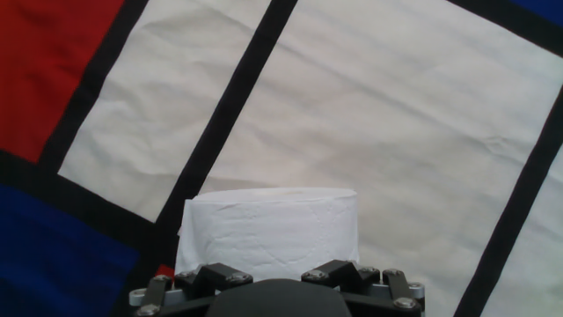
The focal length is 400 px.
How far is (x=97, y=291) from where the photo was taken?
339 millimetres

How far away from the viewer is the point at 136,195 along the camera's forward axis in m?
0.345

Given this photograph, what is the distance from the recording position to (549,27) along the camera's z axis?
355 millimetres

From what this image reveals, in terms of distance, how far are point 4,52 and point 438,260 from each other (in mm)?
419

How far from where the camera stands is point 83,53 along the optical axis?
0.351 metres

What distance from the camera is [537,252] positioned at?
0.345 m

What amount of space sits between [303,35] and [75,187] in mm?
240

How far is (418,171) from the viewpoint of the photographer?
34.8 centimetres

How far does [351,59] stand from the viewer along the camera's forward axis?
354mm

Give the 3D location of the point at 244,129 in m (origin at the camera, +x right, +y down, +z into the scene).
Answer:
(-0.035, -0.022, 0.349)

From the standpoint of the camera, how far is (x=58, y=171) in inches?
13.60

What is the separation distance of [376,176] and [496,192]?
4.15 inches

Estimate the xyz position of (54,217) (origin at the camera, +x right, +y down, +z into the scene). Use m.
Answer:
(-0.198, 0.053, 0.343)

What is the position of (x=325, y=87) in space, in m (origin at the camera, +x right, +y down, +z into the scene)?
(0.036, -0.060, 0.352)

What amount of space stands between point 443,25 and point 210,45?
0.208 metres

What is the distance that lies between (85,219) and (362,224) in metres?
0.239

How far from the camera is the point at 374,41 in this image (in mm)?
355

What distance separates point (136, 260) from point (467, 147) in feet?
0.993
